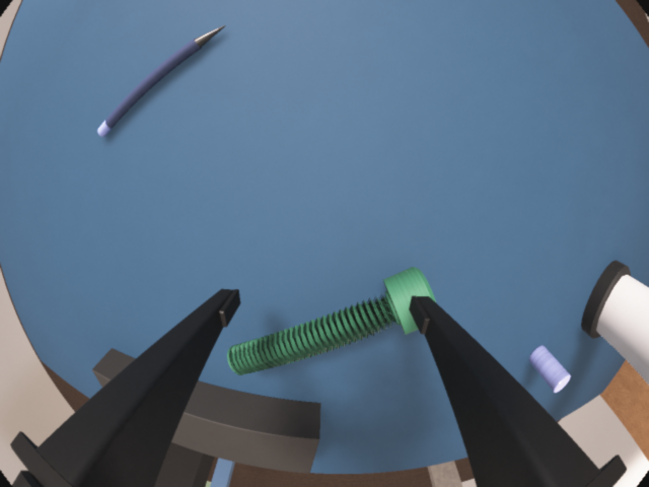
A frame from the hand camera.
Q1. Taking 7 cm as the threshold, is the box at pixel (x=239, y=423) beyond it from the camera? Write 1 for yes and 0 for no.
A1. 1

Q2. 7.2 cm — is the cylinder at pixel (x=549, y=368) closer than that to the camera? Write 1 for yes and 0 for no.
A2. 0

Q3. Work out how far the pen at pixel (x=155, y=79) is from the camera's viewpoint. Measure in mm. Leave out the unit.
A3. 91

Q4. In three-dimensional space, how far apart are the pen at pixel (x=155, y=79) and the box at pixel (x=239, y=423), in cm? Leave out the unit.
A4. 22.5

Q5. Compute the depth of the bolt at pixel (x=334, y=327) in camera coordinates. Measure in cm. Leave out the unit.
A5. 11.8

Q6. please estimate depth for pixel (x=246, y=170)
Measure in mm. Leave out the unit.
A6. 114

